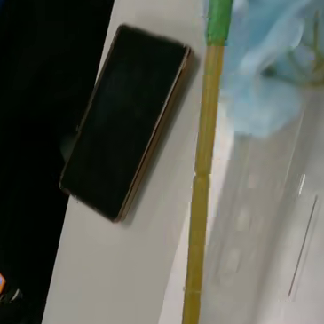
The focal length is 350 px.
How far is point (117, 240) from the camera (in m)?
0.327
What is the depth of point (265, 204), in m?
0.226
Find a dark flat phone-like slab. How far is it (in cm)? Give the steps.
Position in the image: (124, 135)
Endpoints: (88, 206), (158, 36)
Size in pixels = sqrt((158 - 88)^2 + (206 - 36)^2) = 184 px
Real size ≈ 16.2 cm
Distance = focal length * real size / size in pixels = 350 * 16.2 / 184 = 30.8 cm
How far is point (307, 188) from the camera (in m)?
0.246
